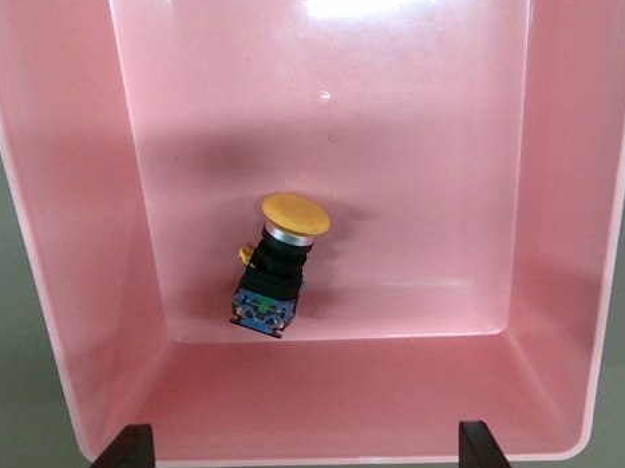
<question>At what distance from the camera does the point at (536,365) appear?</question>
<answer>26.8 centimeters</answer>
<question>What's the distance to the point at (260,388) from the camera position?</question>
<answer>30.1 centimeters</answer>
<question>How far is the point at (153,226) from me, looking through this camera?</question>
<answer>32.2 centimeters</answer>
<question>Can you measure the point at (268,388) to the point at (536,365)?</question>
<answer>15.0 centimeters</answer>
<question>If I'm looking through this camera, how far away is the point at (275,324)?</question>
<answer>30.6 centimeters</answer>
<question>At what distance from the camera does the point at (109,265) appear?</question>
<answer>28.4 centimeters</answer>
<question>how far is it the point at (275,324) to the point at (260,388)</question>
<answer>3.8 centimeters</answer>
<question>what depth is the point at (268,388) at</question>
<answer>30.1 centimeters</answer>
